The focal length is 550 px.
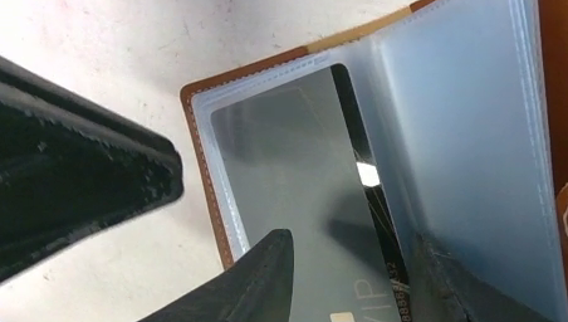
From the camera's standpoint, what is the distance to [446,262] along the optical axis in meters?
0.11

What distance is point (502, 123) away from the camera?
4.28 inches

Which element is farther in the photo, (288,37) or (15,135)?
(288,37)

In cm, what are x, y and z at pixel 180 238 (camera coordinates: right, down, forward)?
(-4.2, 3.2, 23.2)

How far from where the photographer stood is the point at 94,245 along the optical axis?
278mm

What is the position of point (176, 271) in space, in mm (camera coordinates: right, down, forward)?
(-45, 47, 239)

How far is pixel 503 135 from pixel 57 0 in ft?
0.69

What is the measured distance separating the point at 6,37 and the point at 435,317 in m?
0.26

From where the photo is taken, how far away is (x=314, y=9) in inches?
6.49

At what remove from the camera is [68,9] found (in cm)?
24.6

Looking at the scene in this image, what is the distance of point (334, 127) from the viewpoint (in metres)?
0.15

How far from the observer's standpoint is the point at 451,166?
0.12 metres

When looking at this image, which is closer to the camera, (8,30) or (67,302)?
(8,30)

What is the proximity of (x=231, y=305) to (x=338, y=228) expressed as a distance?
7.1 cm

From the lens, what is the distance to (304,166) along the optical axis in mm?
161

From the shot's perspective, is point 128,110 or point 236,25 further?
point 128,110

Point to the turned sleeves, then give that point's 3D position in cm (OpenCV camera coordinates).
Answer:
(460, 102), at (4.0, -1.3, 11.9)

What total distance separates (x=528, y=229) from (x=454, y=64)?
0.04 meters
